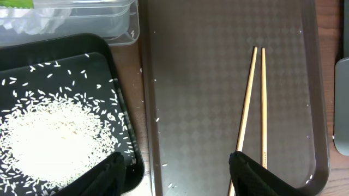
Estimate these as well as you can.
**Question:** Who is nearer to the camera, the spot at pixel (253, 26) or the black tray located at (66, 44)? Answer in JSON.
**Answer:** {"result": "black tray located at (66, 44)"}

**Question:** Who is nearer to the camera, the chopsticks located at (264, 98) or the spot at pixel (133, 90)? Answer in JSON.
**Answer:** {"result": "spot at pixel (133, 90)"}

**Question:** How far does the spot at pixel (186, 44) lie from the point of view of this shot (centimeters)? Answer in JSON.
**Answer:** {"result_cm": 26.3}

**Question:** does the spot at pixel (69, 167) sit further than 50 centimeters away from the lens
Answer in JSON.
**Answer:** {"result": false}

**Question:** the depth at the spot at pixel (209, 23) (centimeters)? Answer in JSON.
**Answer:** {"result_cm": 27.3}

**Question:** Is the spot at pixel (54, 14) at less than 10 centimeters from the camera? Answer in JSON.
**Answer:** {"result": false}

